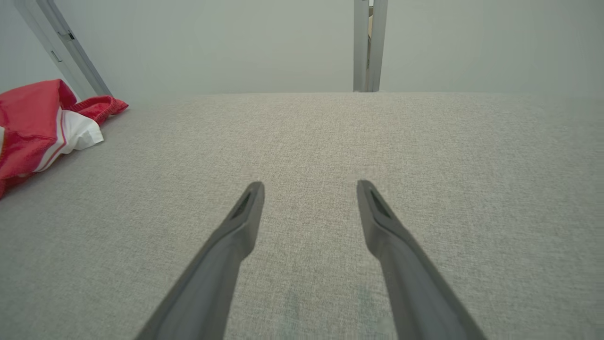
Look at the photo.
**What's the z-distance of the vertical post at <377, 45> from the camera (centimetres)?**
That's 59.8 centimetres.

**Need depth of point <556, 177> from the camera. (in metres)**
0.202 metres.

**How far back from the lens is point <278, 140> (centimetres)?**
Estimated at 29.0 centimetres.

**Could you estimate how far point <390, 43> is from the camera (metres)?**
0.585 metres.

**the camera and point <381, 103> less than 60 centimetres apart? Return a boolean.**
True

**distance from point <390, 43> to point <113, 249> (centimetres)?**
About 67.3 centimetres, straight-line.

